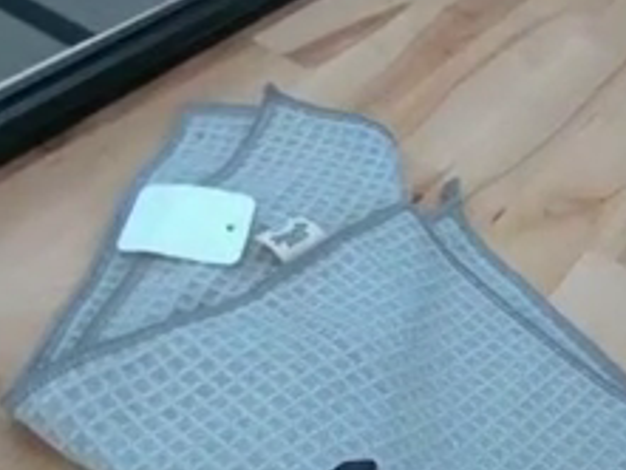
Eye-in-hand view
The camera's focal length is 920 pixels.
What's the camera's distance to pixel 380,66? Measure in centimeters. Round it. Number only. 52
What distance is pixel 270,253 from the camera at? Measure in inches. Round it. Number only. 15
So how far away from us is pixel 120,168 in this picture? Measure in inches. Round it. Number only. 17
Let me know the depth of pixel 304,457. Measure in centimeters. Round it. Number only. 30
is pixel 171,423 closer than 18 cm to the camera No.
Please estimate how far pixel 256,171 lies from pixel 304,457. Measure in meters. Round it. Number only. 0.16
